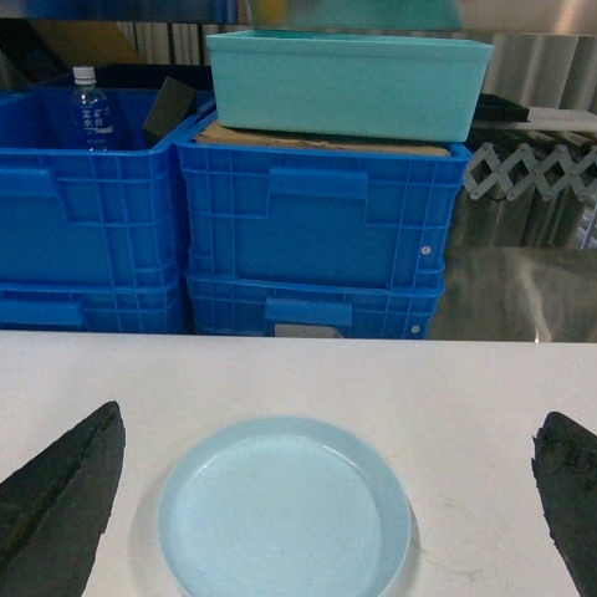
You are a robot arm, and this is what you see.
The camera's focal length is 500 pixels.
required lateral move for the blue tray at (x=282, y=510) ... left
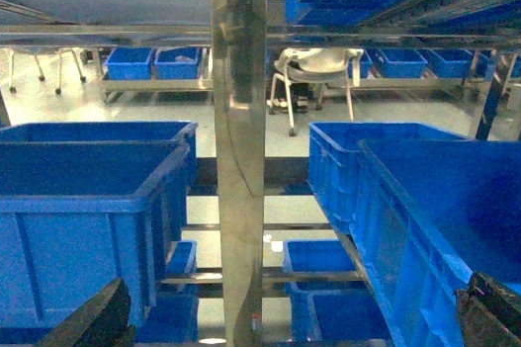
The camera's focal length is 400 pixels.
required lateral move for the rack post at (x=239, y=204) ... left
